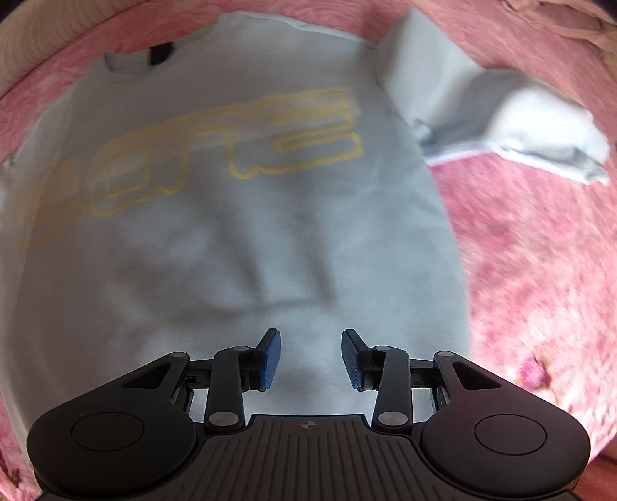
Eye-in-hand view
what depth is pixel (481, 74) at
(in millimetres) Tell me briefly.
Estimated at 228 mm.

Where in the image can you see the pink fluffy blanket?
(531, 269)

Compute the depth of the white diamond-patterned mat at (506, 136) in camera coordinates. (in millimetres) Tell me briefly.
I don't see a white diamond-patterned mat.

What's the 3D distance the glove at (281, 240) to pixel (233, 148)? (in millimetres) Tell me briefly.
The camera can't see the glove from here.

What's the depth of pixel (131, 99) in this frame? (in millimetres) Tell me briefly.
212 mm, roughly.

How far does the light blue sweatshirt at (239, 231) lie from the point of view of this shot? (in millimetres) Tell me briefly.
182 mm from the camera.

